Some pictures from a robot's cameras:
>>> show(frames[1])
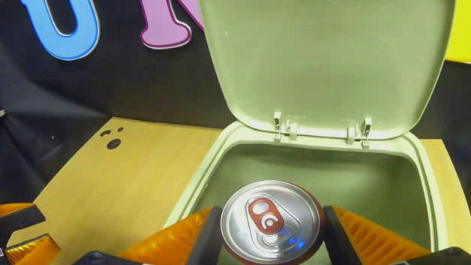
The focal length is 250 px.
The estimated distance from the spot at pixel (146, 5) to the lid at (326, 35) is thirty-four centimetres.
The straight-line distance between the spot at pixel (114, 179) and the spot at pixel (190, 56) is forty-three centimetres.
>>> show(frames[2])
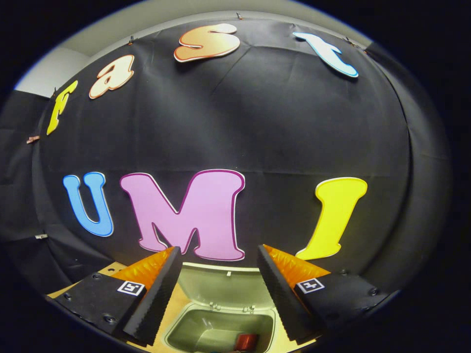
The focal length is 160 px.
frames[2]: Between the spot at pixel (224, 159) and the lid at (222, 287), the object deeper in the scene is the spot at pixel (224, 159).
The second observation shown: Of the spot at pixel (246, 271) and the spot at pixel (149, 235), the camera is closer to the spot at pixel (246, 271).
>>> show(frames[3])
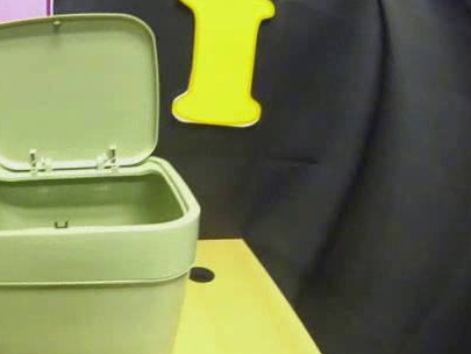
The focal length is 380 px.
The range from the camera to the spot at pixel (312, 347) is fifty centimetres.
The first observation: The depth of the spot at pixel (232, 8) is sixteen centimetres.
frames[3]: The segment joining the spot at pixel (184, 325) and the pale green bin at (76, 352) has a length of twenty-eight centimetres.
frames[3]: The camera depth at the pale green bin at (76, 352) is twenty-four centimetres.
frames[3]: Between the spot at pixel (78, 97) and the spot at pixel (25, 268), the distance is twenty-three centimetres.
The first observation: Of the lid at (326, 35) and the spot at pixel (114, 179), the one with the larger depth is the spot at pixel (114, 179).
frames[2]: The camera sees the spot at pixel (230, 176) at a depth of thirty-three centimetres.
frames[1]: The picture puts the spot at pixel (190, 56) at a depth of forty-three centimetres.
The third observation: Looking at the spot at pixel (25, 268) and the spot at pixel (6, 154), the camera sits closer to the spot at pixel (25, 268).
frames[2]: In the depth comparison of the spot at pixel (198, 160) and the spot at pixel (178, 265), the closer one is the spot at pixel (178, 265).
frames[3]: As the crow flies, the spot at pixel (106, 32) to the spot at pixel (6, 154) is nineteen centimetres.
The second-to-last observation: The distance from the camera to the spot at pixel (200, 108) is thirty-two centimetres.
